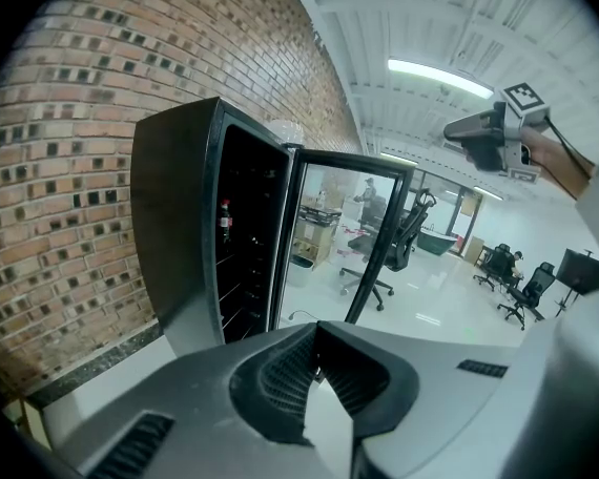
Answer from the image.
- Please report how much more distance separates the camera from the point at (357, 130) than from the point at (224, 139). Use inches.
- The depth gap between the point at (224, 139) and the farther point at (357, 130) is 116 inches.
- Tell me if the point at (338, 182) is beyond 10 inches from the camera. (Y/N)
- Y.
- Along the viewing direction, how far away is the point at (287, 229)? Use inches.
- Along the camera's viewing axis, the point at (287, 229) is 24 inches out.
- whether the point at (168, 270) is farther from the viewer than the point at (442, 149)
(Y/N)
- N.
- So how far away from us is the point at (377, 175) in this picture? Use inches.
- The point at (377, 175) sits 16 inches from the camera.
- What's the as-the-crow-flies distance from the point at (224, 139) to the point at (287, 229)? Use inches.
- The distance of the point at (224, 139) from the point at (287, 229) is about 16 inches.
